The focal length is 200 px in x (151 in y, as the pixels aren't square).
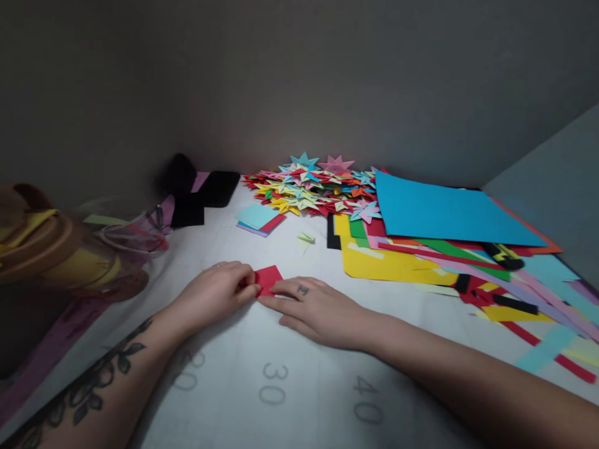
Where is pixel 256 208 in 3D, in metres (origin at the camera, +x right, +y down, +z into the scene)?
(-0.096, -0.046, 0.422)

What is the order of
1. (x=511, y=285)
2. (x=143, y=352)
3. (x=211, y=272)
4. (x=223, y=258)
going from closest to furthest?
(x=143, y=352) < (x=211, y=272) < (x=223, y=258) < (x=511, y=285)

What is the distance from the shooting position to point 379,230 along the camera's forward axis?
0.407 meters

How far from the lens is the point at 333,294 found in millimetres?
271

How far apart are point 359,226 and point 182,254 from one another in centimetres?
34.1

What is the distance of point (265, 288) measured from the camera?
0.300 m

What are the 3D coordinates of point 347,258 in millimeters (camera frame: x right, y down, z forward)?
(83, 80, 355)

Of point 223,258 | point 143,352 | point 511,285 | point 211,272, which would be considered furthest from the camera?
point 511,285

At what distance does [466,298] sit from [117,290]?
0.498 metres

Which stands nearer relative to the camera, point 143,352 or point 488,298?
point 143,352

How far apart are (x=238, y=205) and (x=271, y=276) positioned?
223 mm

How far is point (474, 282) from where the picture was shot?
0.353 meters

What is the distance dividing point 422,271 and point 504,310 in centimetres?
12.0

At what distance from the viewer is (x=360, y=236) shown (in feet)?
1.282

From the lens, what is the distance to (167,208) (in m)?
0.400

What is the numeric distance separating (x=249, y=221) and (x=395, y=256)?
283 millimetres

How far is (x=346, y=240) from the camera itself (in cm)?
38.1

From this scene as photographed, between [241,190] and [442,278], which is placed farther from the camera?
[241,190]

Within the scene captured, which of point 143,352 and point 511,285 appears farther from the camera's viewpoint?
point 511,285

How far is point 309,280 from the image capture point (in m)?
0.289

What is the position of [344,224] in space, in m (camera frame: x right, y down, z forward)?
(0.091, 0.001, 0.415)

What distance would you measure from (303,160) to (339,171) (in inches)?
3.92

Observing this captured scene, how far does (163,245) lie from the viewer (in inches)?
12.60
